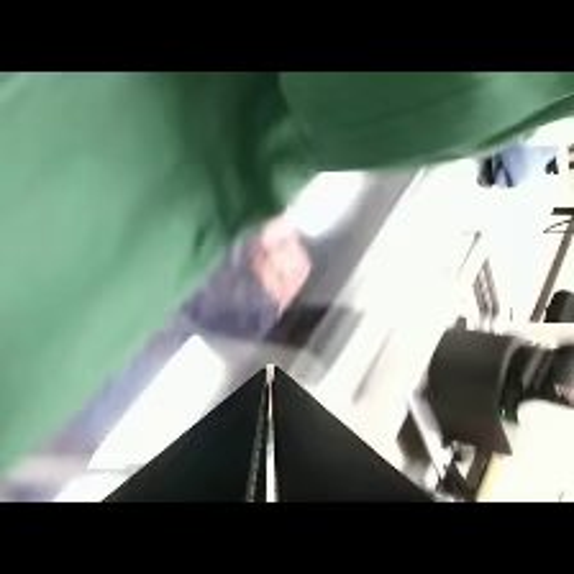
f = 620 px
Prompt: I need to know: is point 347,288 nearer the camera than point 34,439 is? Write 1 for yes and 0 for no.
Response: 0

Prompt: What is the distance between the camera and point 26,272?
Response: about 30.9 cm

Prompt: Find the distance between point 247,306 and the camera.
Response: about 44.2 cm

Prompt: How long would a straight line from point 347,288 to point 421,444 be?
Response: about 20.8 cm

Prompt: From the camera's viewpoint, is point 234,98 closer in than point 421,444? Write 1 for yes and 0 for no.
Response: 1

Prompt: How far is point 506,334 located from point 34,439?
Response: about 44.1 cm

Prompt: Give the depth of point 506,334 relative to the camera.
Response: about 59.0 cm

